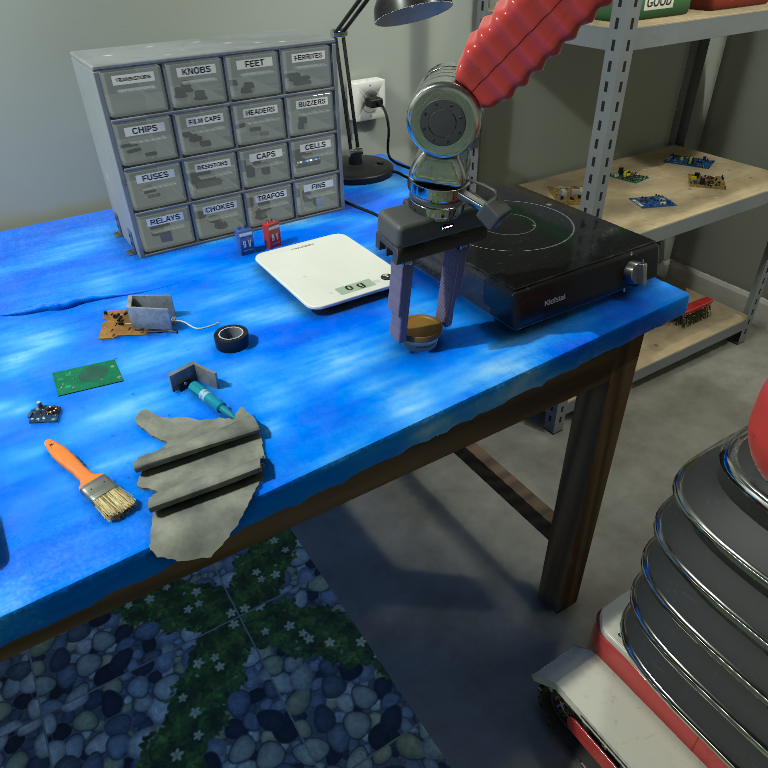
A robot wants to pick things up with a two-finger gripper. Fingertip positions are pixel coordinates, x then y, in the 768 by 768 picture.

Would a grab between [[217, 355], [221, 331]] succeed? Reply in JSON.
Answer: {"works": true}

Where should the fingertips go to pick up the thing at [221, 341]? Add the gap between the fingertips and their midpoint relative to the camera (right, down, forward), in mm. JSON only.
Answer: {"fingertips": [[207, 346], [257, 338]], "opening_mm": 67, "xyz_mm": [-204, -56, 872]}

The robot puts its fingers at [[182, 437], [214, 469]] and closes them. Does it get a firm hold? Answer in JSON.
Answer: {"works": true}

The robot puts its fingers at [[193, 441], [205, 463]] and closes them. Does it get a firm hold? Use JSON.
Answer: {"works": true}

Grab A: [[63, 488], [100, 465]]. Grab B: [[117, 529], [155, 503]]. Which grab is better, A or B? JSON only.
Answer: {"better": "A", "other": "misses"}

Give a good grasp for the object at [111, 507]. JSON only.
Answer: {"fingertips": [[66, 488], [100, 468]]}

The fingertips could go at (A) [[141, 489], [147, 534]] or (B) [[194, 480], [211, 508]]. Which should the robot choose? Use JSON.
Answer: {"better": "B", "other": "slips"}

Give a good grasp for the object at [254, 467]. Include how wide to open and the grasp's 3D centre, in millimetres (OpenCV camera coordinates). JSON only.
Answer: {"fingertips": [[202, 471], [215, 512]], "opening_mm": 63, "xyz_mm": [-175, 107, 644]}

